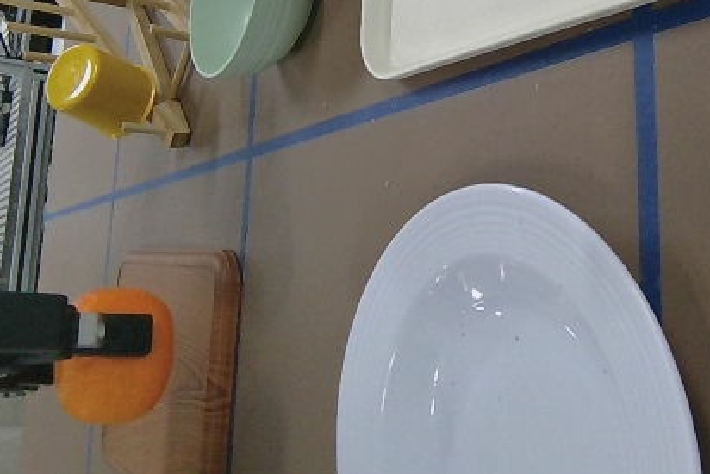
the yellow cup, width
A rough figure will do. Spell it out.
Three inches
